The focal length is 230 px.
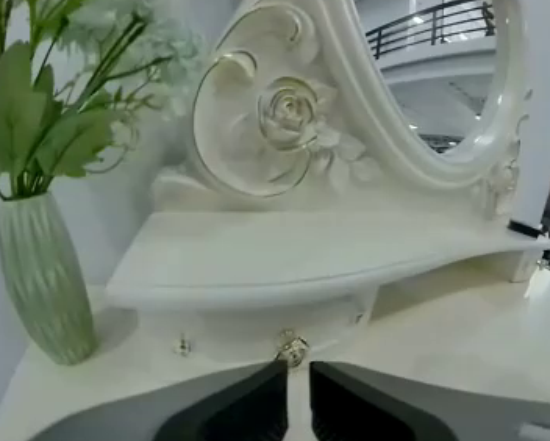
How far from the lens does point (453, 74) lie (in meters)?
2.61

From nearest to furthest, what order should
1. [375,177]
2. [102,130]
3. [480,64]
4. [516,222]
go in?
[102,130], [375,177], [516,222], [480,64]

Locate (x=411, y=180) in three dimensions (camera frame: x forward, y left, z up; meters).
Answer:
(0.293, -0.186, 0.059)

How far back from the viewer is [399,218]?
299 mm

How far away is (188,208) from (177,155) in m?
0.05

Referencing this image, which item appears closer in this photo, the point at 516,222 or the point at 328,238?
the point at 328,238

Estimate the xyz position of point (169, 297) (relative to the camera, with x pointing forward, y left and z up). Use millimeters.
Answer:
(105, 51, -36)

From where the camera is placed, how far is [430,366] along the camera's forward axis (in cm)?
16.2

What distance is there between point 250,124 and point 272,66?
62 millimetres

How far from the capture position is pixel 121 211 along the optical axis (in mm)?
217

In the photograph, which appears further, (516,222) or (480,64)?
(480,64)

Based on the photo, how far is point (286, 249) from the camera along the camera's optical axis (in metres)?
0.16

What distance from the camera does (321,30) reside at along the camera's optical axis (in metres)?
0.20

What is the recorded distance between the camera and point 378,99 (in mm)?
232

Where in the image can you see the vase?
(47, 279)

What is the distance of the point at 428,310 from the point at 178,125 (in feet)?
1.12

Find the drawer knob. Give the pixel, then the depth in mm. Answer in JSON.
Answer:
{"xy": [291, 351], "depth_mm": 149}

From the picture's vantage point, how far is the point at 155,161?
207 millimetres

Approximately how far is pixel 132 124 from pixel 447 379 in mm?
334
